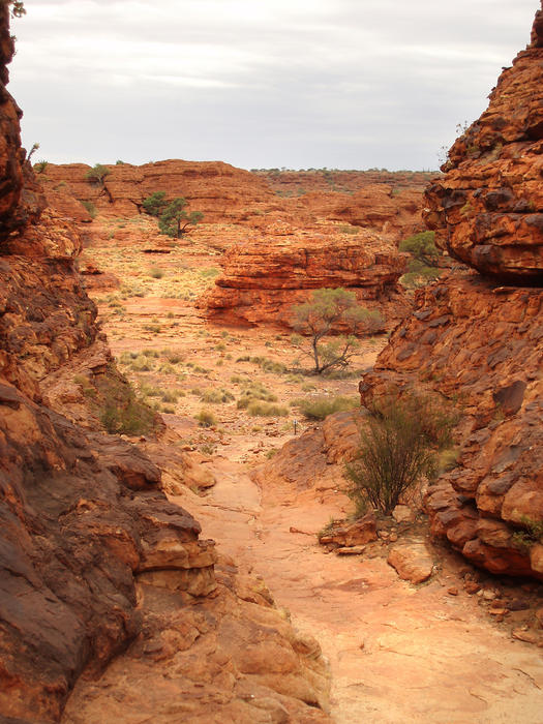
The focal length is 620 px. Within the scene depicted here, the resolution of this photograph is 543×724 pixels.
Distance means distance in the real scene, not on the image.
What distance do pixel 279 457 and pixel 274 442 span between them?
8.13 ft

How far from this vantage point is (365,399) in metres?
12.6

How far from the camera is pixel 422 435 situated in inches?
376

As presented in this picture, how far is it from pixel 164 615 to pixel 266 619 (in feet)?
3.16

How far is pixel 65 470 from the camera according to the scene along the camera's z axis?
4508 millimetres

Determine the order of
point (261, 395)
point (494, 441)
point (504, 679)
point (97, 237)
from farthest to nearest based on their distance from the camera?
point (97, 237), point (261, 395), point (494, 441), point (504, 679)

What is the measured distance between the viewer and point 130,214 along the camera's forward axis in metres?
58.0

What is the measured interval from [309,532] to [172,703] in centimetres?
607

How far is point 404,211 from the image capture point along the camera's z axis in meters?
54.0

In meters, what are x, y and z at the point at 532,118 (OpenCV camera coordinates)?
(4.48, -4.18, 10.62)

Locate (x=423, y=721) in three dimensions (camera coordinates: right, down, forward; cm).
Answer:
(102, 240, 414)

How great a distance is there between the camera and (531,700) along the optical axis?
445cm

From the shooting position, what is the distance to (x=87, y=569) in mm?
3750

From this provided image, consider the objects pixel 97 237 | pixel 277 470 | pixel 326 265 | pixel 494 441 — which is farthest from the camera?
pixel 97 237

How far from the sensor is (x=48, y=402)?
5984mm

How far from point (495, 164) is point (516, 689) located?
340 inches

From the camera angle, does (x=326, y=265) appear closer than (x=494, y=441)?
No

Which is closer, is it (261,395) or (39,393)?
(39,393)

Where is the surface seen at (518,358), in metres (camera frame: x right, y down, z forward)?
(3.73, -0.05, 9.34)

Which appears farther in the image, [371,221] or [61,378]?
[371,221]

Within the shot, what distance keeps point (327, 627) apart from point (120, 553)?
270cm

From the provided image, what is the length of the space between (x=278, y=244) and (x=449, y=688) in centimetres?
2905

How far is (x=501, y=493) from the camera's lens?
6328 millimetres
